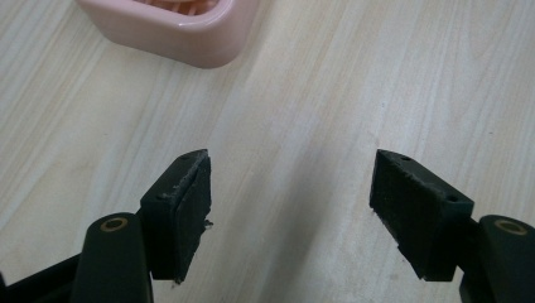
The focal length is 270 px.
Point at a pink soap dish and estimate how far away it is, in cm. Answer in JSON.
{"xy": [189, 30], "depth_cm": 12.0}
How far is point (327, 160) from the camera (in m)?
0.143
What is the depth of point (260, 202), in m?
0.139
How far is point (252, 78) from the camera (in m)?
0.149
